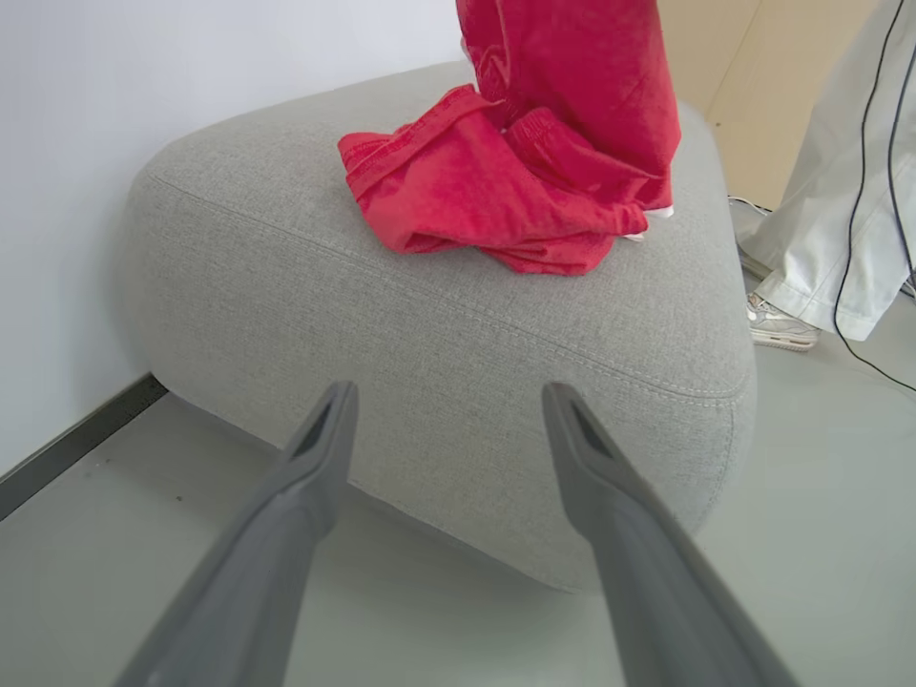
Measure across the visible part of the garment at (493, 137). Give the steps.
Real size ≈ 21.6 cm
Endpoints: (343, 137), (678, 137)
Size in the image = 678 - 343 = 335 px
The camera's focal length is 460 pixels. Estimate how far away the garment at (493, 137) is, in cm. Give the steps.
Distance = focal length * real size / size in the image = 460 * 21.6 / 335 = 29.7 cm
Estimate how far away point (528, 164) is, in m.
0.28
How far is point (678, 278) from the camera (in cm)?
34.7
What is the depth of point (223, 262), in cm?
34.0
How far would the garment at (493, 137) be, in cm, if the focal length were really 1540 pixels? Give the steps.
Distance = focal length * real size / size in the image = 1540 * 21.6 / 335 = 99.3 cm
